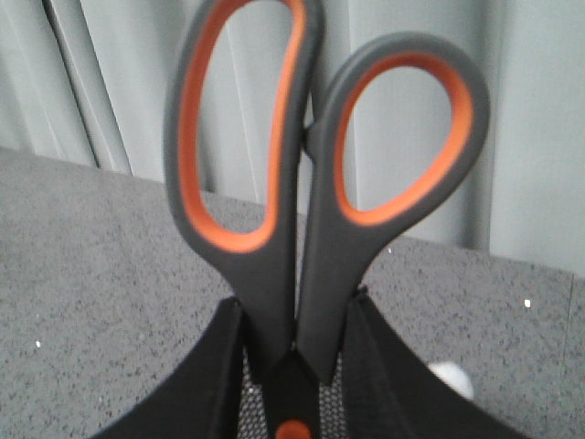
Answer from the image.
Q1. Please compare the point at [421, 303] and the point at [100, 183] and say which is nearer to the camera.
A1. point at [421, 303]

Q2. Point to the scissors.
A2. [315, 196]

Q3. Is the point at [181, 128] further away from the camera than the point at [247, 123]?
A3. no

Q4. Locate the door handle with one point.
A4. door handle not visible

